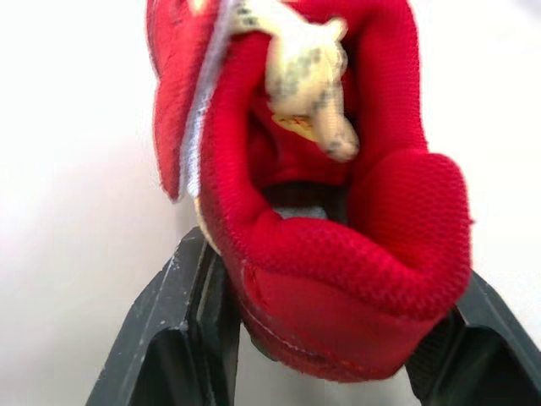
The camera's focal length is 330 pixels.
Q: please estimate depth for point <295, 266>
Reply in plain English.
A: The range from the camera to point <295, 266> is 0.051 m.
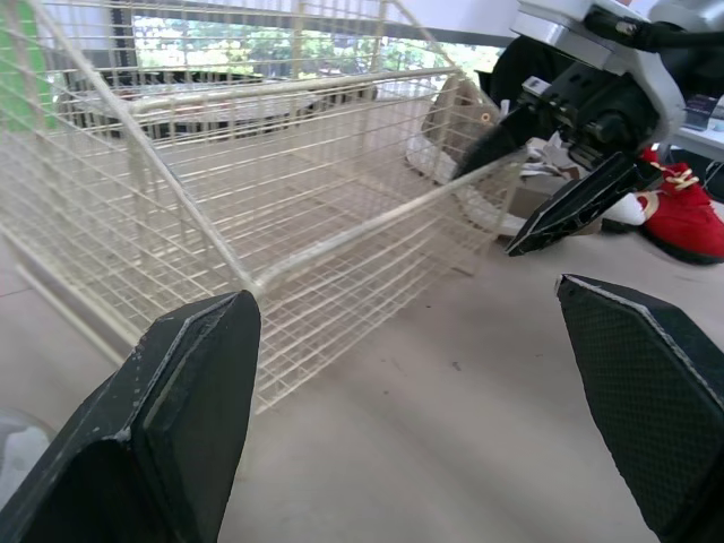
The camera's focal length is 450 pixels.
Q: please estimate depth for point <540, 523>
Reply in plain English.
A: The range from the camera to point <540, 523> is 0.180 m.
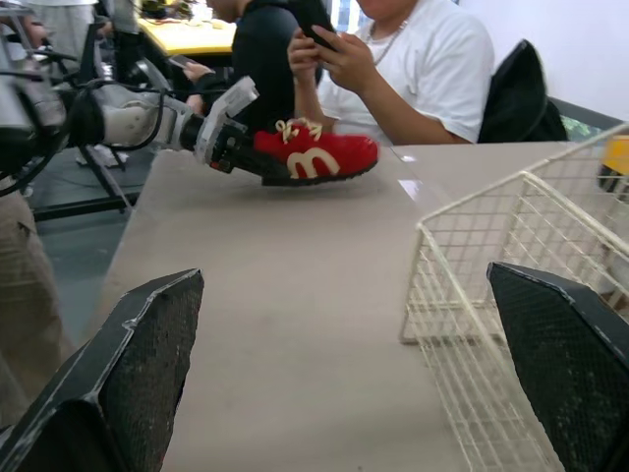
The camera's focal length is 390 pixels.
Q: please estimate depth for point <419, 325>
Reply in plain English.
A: The range from the camera to point <419, 325> is 0.307 m.
